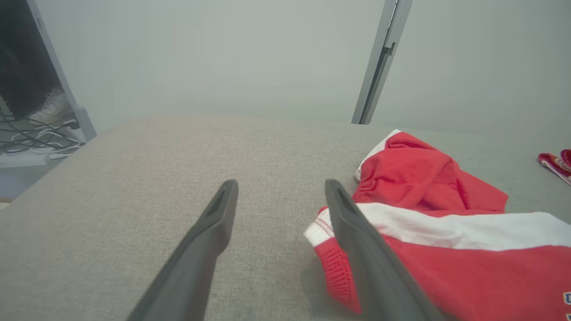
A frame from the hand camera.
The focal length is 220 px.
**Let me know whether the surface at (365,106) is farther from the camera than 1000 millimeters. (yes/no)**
No.

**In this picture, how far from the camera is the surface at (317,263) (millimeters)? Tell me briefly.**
The camera is separated from the surface at (317,263) by 202 millimeters.

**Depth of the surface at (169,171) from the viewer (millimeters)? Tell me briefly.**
The surface at (169,171) has a depth from the camera of 289 millimeters.

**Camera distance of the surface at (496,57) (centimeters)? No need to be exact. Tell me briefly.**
Looking through the camera, the surface at (496,57) is about 64 centimeters away.

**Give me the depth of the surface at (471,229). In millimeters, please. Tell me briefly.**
The distance between the lens and the surface at (471,229) is 192 millimeters.

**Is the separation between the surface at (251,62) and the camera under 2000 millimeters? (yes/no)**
Yes.

